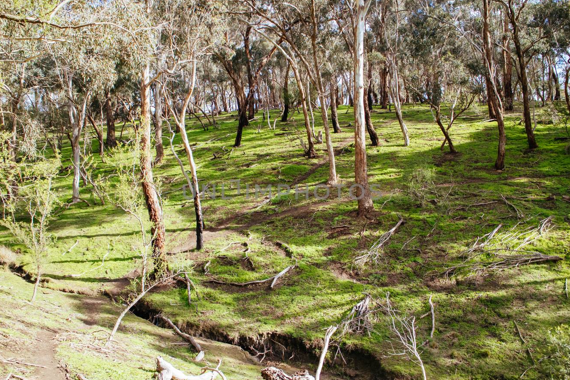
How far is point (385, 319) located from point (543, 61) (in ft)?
142

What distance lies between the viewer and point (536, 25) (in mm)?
25803

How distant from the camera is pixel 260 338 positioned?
10403 millimetres

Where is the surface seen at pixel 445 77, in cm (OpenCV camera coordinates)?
(941, -661, 2293)

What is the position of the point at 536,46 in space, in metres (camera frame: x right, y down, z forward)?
(17.11, -9.73, 26.69)

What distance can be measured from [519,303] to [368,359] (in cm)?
426

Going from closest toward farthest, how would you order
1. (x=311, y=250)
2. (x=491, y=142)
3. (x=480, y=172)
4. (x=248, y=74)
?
1. (x=311, y=250)
2. (x=480, y=172)
3. (x=491, y=142)
4. (x=248, y=74)

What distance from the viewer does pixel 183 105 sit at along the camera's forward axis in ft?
48.1

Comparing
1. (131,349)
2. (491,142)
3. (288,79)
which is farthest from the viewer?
(288,79)

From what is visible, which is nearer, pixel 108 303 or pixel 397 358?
pixel 397 358

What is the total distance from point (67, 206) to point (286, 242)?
39.9 feet

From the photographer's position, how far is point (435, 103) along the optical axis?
20.4 metres

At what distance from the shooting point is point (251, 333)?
10.5 meters

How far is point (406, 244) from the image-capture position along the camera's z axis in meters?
13.3

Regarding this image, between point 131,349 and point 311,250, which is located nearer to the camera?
point 131,349

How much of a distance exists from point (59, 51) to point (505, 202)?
1558 centimetres

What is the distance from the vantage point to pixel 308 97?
23.6 meters

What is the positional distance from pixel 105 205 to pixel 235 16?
12132mm

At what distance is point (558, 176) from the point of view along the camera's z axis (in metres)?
16.2

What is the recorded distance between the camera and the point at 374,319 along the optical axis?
34.7 ft

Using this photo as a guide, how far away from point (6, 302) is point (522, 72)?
21.3 metres

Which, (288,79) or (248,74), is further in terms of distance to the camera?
(288,79)

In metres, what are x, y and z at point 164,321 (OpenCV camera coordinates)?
(-3.54, 3.85, 11.40)
